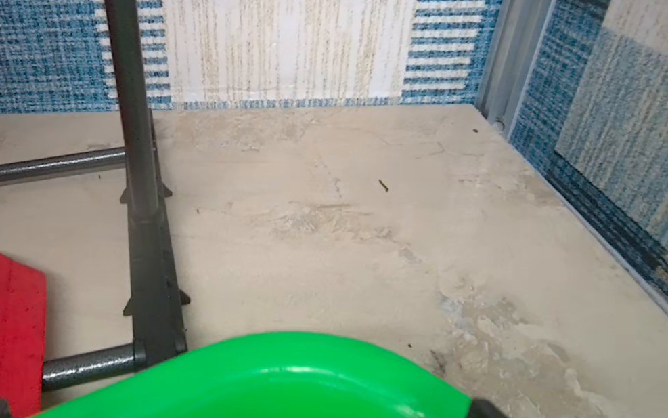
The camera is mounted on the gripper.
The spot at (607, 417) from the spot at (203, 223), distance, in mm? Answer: 242 millimeters
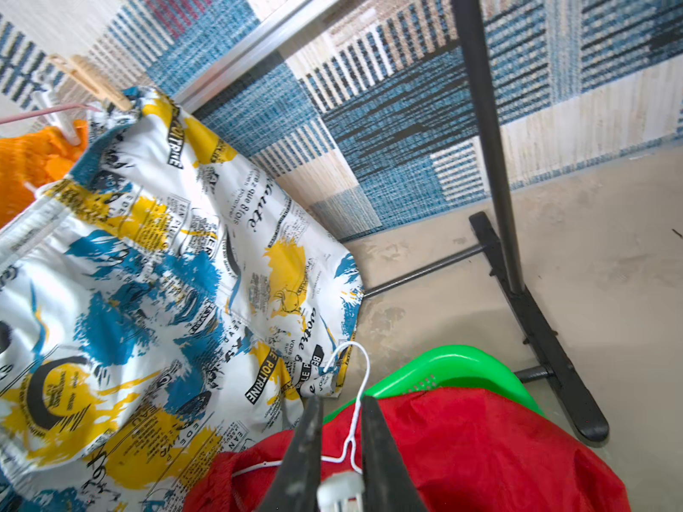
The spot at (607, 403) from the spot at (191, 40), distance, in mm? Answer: 667 millimeters
